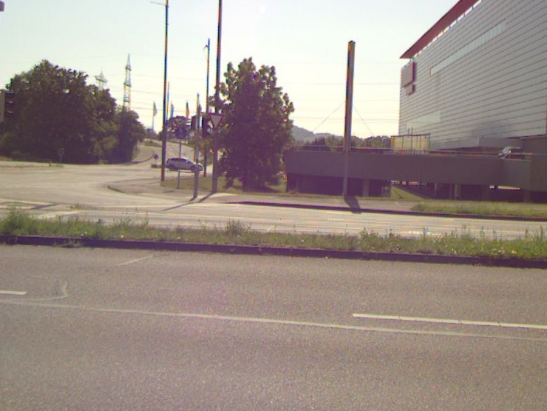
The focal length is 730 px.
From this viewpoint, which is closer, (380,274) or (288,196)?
(380,274)

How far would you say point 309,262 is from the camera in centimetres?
944

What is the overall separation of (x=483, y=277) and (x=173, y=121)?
26.9 meters

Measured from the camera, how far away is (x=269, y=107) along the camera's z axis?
46123mm

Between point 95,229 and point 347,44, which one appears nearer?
point 95,229

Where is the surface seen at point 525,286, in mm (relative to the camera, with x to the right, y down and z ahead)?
(2822, 852, 8388)

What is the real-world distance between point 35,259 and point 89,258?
2.17ft

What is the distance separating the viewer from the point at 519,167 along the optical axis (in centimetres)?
3394

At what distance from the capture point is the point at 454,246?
1037 cm

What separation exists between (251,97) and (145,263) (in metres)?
35.7

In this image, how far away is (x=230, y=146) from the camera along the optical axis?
45.4 meters

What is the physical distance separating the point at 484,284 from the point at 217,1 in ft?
81.3

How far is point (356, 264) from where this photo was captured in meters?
9.32

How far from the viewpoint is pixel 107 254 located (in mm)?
9402

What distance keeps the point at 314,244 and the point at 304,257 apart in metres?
0.57

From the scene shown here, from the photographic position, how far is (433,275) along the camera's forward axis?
28.8ft

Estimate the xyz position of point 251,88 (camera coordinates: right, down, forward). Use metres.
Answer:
(-1.37, -6.93, 44.39)

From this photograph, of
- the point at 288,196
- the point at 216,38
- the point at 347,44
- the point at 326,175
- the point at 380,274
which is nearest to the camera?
the point at 380,274

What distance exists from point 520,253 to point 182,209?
34.1 feet

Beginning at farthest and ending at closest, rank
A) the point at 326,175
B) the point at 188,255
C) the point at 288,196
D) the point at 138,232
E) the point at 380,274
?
the point at 326,175
the point at 288,196
the point at 138,232
the point at 188,255
the point at 380,274

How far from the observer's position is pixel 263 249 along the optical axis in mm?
10301

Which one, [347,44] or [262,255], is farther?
[347,44]

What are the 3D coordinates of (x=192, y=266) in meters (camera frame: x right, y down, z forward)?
(-0.98, 0.69, 8.78)
